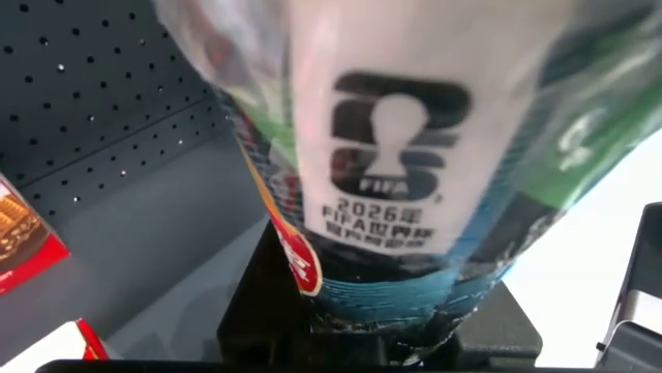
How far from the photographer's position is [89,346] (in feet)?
0.422

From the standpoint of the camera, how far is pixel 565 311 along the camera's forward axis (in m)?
0.407

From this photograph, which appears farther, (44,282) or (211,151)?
(211,151)

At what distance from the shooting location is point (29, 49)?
262 mm

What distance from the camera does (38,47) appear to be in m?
0.266

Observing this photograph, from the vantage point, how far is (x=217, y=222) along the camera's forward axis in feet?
1.134

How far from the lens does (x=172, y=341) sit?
0.833ft

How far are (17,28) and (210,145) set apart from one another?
0.208 metres

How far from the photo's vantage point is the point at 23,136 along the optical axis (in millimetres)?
283

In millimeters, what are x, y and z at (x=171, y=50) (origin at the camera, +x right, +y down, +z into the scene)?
(-165, -146, 348)

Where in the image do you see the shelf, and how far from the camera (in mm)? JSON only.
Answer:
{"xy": [155, 228], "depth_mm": 333}

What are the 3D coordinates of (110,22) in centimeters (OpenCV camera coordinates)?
(-19.4, -14.9, 29.4)

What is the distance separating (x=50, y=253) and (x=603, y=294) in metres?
0.612

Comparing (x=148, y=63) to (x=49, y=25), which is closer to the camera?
(x=49, y=25)

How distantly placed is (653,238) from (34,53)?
0.742m

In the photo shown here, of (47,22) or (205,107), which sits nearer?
(47,22)

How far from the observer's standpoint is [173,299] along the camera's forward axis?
0.919 feet

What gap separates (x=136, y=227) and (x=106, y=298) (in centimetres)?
7.7

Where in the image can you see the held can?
(415,155)
